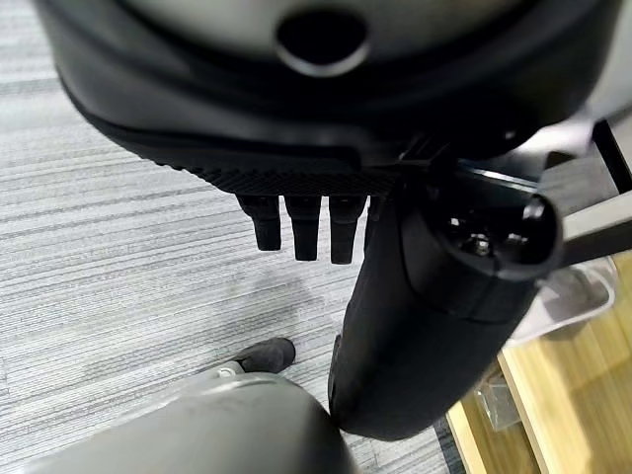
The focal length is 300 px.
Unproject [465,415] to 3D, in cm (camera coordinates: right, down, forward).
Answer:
(23.1, 28.4, 51.4)

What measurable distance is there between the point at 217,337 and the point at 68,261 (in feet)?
0.904

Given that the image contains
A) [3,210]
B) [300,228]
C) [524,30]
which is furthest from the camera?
[3,210]

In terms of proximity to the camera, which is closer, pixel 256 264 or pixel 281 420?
pixel 281 420

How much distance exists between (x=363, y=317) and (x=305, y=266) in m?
0.515

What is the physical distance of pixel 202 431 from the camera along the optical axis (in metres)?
0.127

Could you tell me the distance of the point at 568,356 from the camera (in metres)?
0.356

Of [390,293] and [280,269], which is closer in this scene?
[390,293]

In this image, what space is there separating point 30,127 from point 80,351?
1.304 ft

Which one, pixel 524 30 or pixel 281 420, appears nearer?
pixel 524 30

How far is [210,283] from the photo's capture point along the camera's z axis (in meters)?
0.533

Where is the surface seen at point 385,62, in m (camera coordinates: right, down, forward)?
(0.008, -0.027, 0.043)

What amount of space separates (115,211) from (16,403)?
0.331 m

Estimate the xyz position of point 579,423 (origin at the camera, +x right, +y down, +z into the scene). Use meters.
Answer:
(0.285, 0.199, 0.341)

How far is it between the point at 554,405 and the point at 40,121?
2.895 feet

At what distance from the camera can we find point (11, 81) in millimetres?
517

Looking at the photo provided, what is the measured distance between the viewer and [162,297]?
1.686ft

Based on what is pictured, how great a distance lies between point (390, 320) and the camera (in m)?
0.057

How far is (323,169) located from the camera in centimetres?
6.2

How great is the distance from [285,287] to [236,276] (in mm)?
92

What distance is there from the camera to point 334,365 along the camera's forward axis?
0.292 ft

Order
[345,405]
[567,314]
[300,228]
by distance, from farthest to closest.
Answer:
1. [567,314]
2. [300,228]
3. [345,405]

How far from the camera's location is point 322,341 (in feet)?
1.825
